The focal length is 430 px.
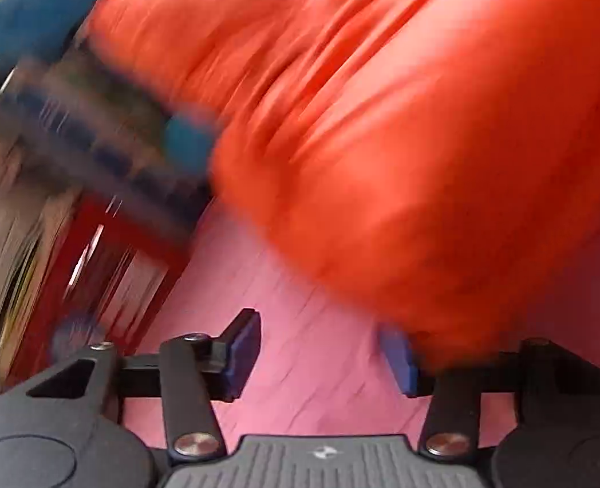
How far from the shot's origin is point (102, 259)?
17.07 inches

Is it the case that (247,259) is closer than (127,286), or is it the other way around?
(247,259)

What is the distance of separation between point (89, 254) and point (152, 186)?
0.337 ft

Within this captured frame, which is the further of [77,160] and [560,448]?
[77,160]

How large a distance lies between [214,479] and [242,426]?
148 mm

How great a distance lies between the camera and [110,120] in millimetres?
414

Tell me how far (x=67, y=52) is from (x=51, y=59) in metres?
0.021

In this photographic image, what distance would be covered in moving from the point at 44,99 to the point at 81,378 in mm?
410

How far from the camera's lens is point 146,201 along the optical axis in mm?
445

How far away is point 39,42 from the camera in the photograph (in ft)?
1.220

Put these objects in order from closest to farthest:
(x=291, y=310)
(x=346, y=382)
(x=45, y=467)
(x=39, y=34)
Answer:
(x=45, y=467)
(x=346, y=382)
(x=291, y=310)
(x=39, y=34)

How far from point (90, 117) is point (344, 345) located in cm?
37.9

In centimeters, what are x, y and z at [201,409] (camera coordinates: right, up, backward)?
(-1.8, -3.0, -7.3)

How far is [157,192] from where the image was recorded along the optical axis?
44.7 cm

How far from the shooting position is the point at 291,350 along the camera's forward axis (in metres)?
0.195

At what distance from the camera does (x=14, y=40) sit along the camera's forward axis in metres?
0.355

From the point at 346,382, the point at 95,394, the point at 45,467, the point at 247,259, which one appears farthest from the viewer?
the point at 247,259

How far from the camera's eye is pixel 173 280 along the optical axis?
17.99 inches

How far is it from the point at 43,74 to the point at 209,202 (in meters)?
0.240

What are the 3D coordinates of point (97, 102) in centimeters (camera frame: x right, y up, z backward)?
(-22.2, 14.8, -40.7)

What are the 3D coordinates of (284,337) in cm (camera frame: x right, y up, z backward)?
(-0.8, -4.6, -20.6)

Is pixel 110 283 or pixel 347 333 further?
pixel 110 283

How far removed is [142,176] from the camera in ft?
1.433
